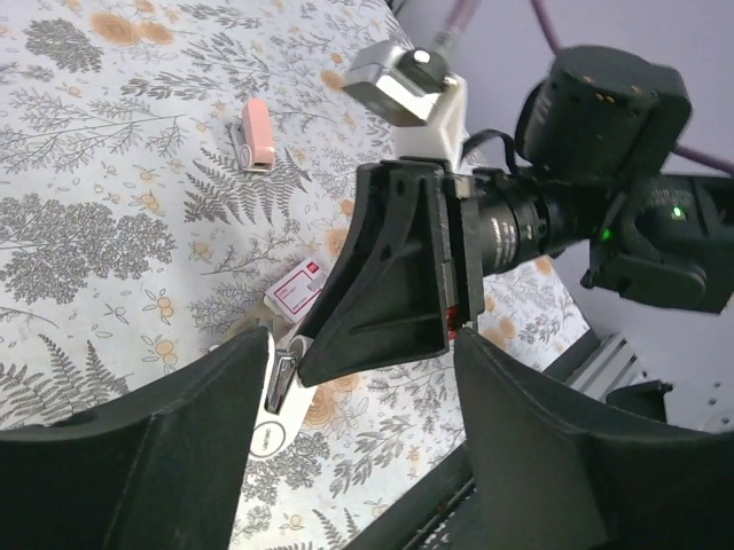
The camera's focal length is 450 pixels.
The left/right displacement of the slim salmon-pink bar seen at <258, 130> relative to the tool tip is 4.1 inches to the left.
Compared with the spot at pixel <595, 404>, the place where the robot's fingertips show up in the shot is higher.
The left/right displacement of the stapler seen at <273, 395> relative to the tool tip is 1.8 inches to the left.
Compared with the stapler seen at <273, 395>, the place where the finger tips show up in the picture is higher.
